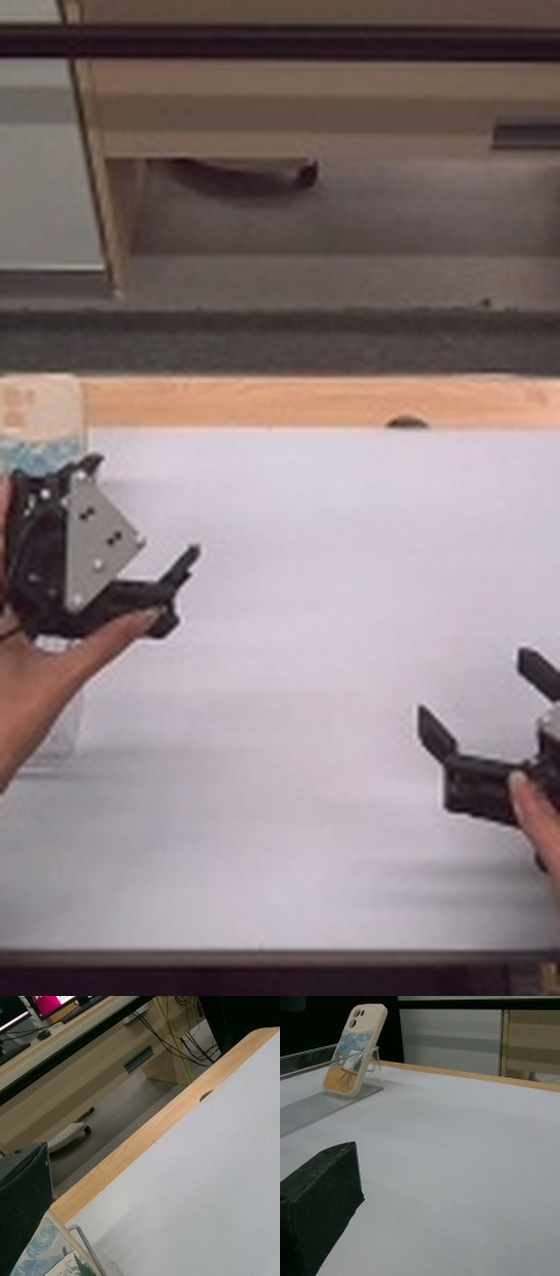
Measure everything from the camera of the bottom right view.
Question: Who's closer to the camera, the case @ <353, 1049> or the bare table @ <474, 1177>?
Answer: the bare table

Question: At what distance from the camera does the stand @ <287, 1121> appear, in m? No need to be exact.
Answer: roughly 0.38 metres

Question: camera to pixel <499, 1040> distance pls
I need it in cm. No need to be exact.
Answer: roughly 140 centimetres

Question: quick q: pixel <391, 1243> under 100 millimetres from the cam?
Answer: no

